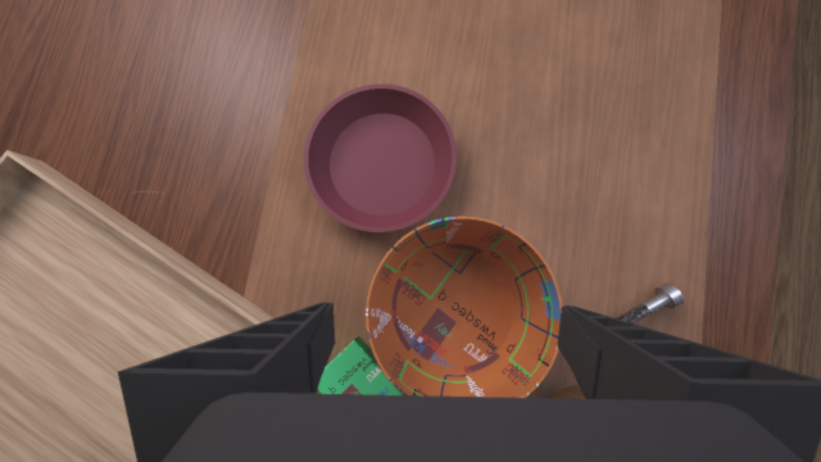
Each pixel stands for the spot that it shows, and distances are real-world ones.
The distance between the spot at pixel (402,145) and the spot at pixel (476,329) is 0.13 m.
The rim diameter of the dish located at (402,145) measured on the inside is 0.09 m.
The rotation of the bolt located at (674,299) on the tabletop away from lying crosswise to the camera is 28 degrees.
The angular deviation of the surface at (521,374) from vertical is 9 degrees.
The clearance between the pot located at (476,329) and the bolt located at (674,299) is 0.06 m.
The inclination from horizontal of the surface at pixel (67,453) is 0 degrees.
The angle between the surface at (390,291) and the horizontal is 68 degrees.
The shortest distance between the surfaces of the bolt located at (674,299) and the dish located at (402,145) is 0.13 m.
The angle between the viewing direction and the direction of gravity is 8 degrees.
